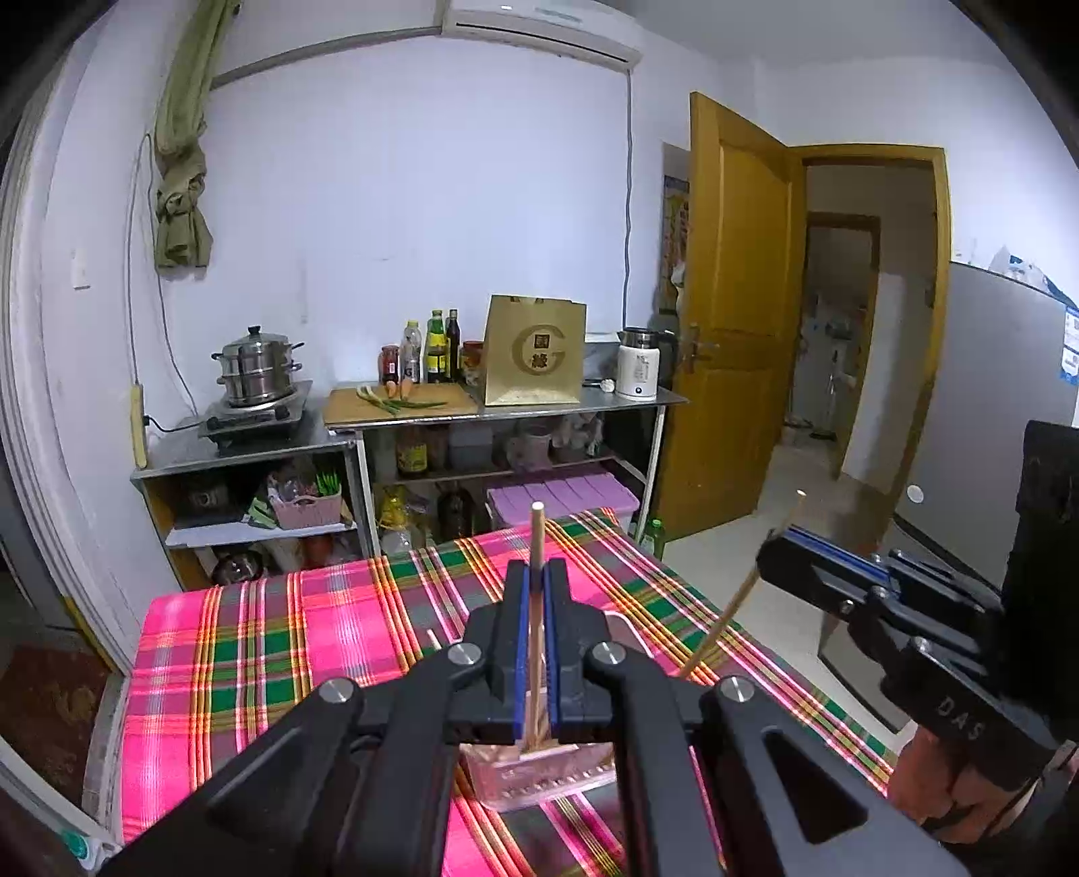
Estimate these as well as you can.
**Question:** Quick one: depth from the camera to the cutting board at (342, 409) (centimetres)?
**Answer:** Approx. 108.9 centimetres.

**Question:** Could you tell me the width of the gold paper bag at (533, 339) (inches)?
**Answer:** Approx. 11.6 inches.

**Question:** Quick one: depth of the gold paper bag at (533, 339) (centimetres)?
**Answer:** Approx. 112.6 centimetres.

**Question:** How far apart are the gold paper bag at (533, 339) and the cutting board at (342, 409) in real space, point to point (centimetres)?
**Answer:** Approx. 57.7 centimetres.

